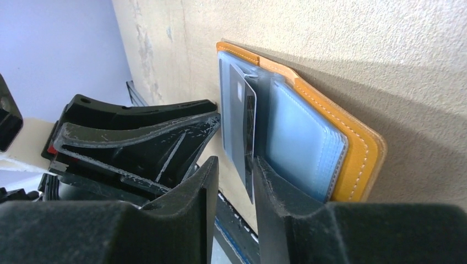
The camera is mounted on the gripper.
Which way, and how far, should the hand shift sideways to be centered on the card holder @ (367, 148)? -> Maybe 2 inches to the right.
